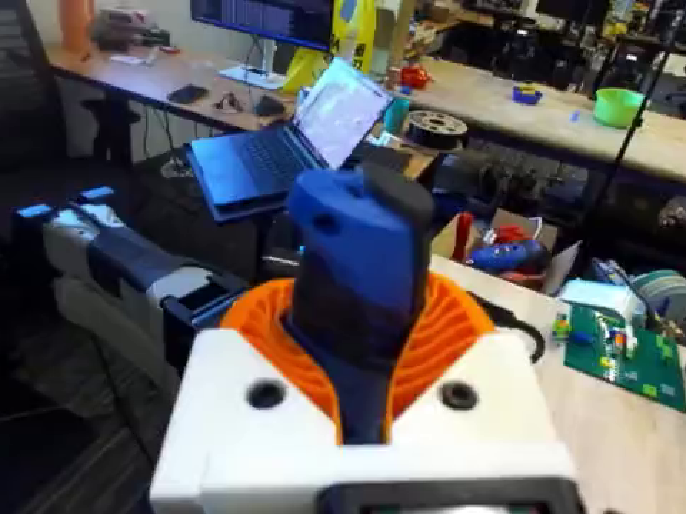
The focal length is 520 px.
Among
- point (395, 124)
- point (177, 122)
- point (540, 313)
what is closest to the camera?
point (540, 313)

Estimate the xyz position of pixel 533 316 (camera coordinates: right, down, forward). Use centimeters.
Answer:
(29.3, 9.1, 80.2)

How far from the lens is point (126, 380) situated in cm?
168.6

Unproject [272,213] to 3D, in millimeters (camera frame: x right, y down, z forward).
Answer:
(-138, -85, 1017)

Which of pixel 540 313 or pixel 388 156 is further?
pixel 388 156

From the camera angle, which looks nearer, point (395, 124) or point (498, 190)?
point (395, 124)

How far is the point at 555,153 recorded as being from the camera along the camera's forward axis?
6.539 feet

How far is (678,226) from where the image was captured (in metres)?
2.261

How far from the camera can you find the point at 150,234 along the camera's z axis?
2.442 m

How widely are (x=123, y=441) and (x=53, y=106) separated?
1.253 metres

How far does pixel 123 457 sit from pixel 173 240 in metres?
1.172

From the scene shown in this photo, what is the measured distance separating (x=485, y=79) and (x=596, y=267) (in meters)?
1.888

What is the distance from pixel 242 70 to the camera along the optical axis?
2.062 metres

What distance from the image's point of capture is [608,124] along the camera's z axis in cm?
225.4

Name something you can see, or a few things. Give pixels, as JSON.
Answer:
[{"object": "screwdriver", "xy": [362, 264]}]

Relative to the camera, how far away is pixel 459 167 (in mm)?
2995

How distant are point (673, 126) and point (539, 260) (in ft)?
6.007

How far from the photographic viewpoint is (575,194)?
2945 mm
